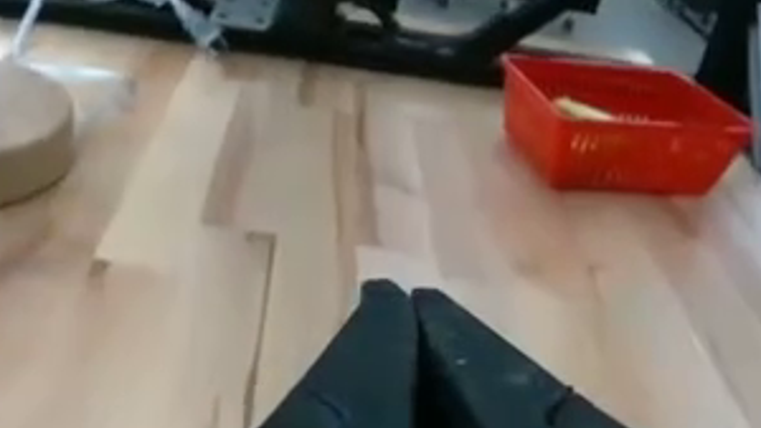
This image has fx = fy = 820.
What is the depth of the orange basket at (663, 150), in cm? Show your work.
Real size ≈ 16.3 cm
Edge pixels: (506, 120), (749, 137)
Size in the image = √((749 - 506)² + (137 - 120)²) = 244 px
Depth = focal length · real size / size in the image = 820 · 16.3 / 244 = 54.8 cm
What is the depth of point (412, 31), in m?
0.730
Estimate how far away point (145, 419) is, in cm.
31.5
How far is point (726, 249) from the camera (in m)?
0.513
